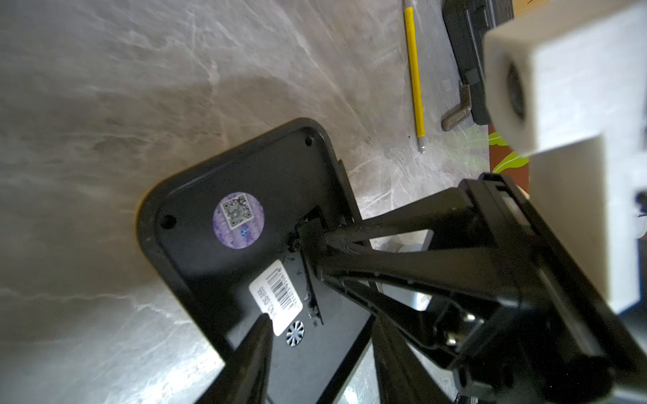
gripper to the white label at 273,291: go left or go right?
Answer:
left
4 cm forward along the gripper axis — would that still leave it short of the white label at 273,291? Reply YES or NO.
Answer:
NO
